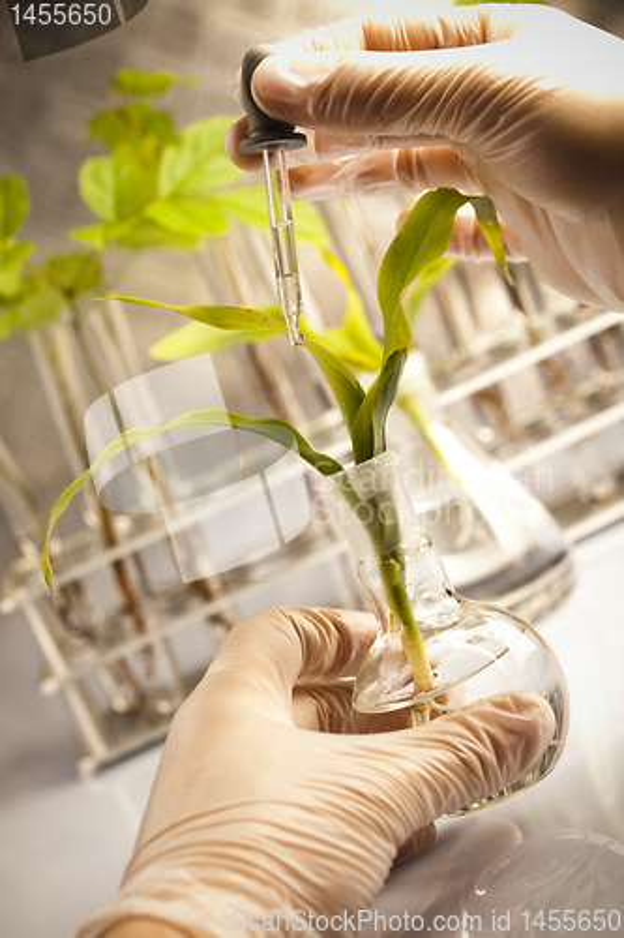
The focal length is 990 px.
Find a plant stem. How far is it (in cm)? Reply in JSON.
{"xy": [394, 576], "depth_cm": 33.7}
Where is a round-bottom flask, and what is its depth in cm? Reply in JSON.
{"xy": [441, 621], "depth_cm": 34.4}
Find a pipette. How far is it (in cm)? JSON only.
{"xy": [278, 192], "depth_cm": 34.4}
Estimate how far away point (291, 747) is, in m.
0.315
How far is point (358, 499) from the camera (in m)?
0.332
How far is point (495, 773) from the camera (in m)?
0.323
